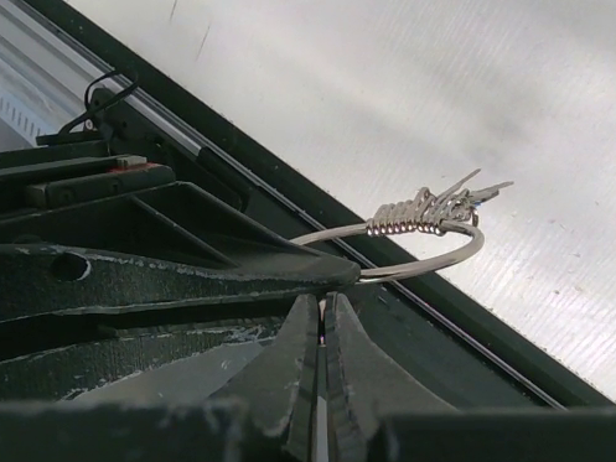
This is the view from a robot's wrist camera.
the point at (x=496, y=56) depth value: 341 millimetres
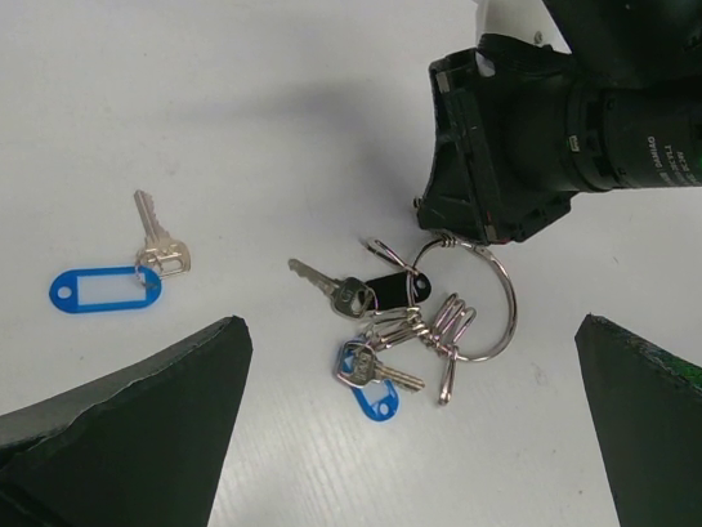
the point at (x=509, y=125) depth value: 259 millimetres
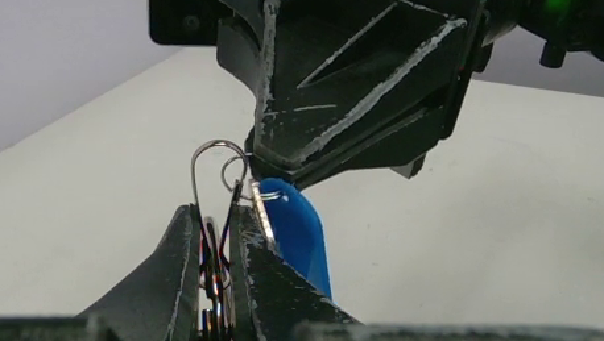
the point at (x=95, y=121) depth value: 784 millimetres
